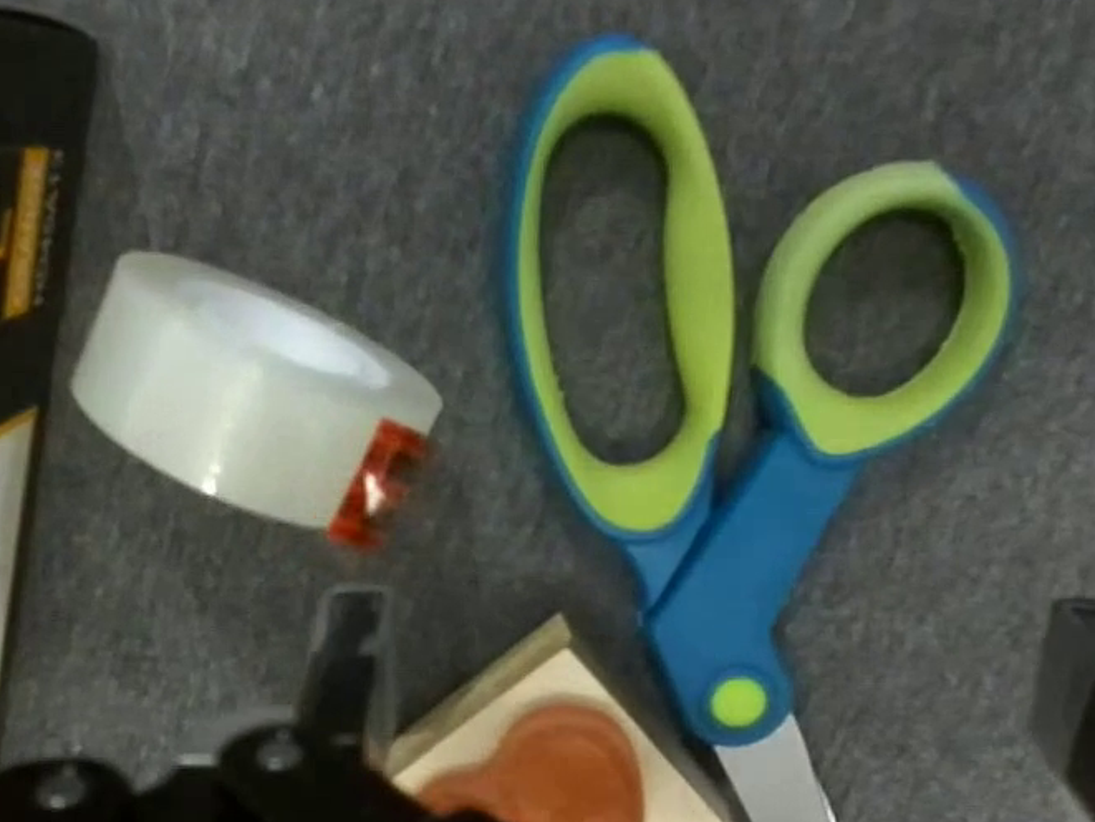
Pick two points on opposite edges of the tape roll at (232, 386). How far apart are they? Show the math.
True size ≈ 4.9 cm
Edge pixels: (91, 332), (410, 463)
Size in pixels = sqrt((410 - 91)^2 + (463 - 332)^2) = 345 px
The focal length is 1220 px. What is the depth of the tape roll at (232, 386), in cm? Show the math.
Depth = focal length * true size / size in pixels = 1220 * 4.9 / 345 = 17.3 cm
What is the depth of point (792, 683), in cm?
23.0
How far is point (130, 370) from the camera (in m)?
0.17
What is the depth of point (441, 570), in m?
0.23
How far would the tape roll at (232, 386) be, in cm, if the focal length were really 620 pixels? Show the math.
Depth = focal length * true size / size in pixels = 620 * 4.9 / 345 = 8.8 cm
